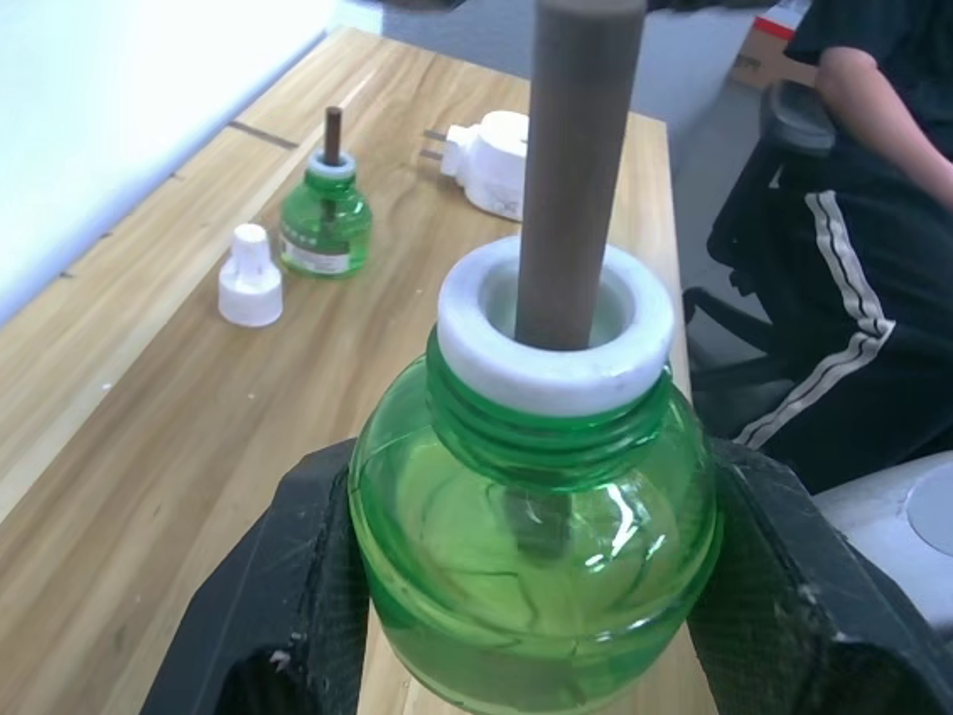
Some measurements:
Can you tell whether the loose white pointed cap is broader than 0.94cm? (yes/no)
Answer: Yes.
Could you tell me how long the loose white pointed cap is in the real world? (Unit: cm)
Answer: I'd guess 4cm.
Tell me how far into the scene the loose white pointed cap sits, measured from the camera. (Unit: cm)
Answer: Approximately 26cm.
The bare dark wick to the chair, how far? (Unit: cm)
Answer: Just about 76cm.
